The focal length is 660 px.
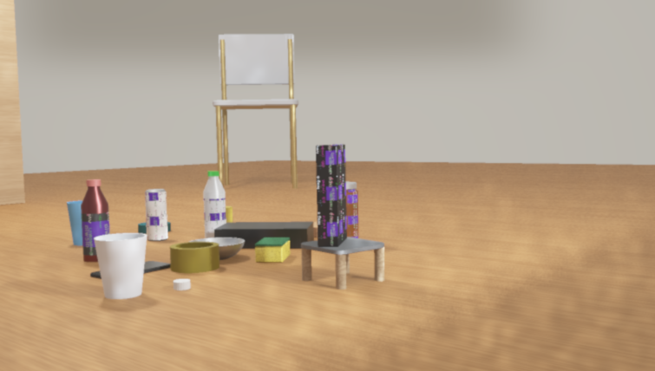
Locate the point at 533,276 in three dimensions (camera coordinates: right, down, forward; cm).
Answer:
(38.1, 16.7, 122.1)

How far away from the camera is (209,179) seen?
1.770m

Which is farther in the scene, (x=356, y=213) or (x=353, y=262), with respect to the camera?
(x=356, y=213)

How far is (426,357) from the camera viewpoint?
30.92 inches

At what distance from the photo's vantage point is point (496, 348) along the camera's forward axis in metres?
0.812

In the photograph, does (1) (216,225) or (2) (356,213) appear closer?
(2) (356,213)

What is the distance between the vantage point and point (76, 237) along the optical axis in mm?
1687

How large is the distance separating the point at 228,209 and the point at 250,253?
0.430 m

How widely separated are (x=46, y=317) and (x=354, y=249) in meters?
0.502

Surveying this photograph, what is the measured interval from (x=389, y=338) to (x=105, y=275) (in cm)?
51.5

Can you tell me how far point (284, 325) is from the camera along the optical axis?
933 millimetres

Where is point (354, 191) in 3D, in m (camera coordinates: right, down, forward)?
(0.064, 0.013, 1.567)

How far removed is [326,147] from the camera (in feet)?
3.805

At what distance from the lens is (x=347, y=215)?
155.8cm

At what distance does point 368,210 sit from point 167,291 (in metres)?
1.285

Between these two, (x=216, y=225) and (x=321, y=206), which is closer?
(x=321, y=206)

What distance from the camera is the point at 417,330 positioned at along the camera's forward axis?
0.894 metres
